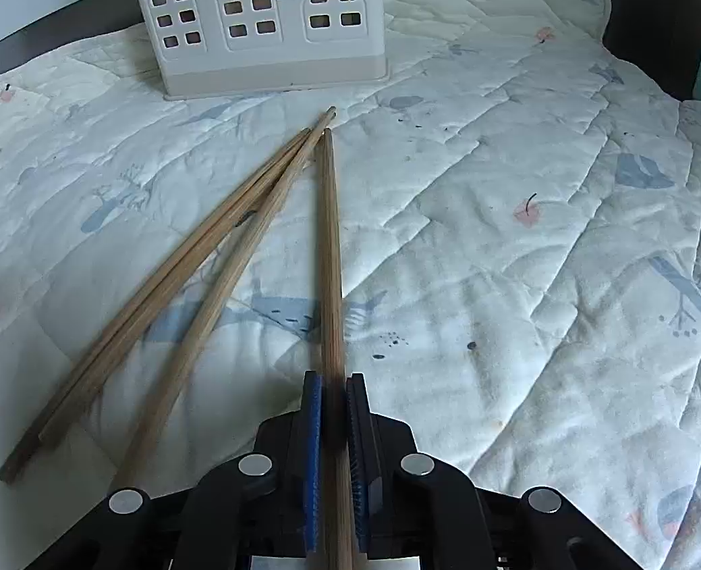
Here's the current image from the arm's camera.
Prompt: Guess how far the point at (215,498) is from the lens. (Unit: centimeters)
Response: 6.6 cm.

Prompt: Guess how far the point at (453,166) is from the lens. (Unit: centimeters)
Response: 20.5 cm.

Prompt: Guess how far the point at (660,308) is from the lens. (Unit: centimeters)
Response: 13.7 cm.

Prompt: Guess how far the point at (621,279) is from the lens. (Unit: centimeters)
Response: 14.8 cm.

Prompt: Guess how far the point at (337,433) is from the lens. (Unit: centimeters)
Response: 11.6 cm.

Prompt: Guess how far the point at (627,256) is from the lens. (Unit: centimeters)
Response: 15.6 cm.

